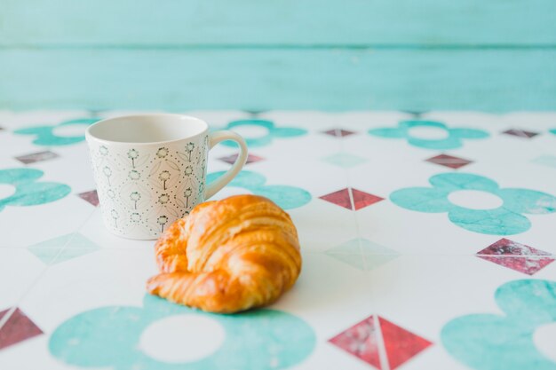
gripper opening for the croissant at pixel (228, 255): 10 centimetres
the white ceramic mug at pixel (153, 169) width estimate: 11 centimetres
